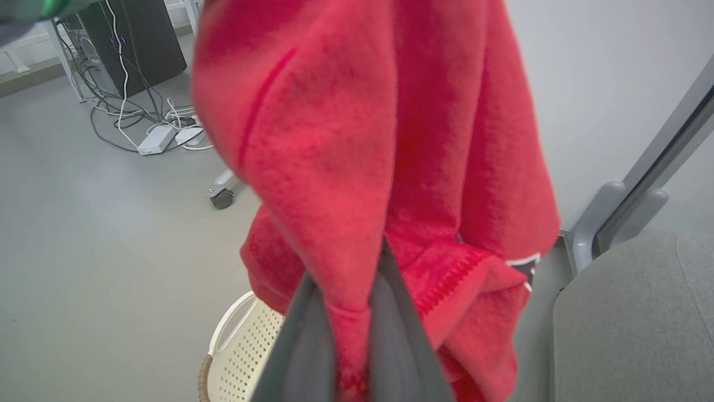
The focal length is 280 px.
(1) checking depth order, the surface at (259, 348) or the surface at (116, 96) nearer the camera? Tell me briefly.
Solution: It looks like the surface at (259, 348) is nearer.
(2) Guess how far the basket near (240, 347) is from the lens. Tell me briefly.
Solution: Somewhere near 44 cm.
(3) Camera distance of the surface at (175, 47)? Tell me briefly.
Solution: Around 170 cm.
(4) Please identify which of the surface at (230, 319) and the surface at (111, 359) is nearest the camera. Tell me briefly.
Solution: Should be the surface at (230, 319).
(5) please estimate depth for the surface at (636, 211)
Tell me briefly.
Solution: About 54 cm.
(6) If you stretched a string from the surface at (175, 47) straight to the basket near (240, 347), how long would it be? Tell me briefly.
Solution: Best guess: 199 cm.
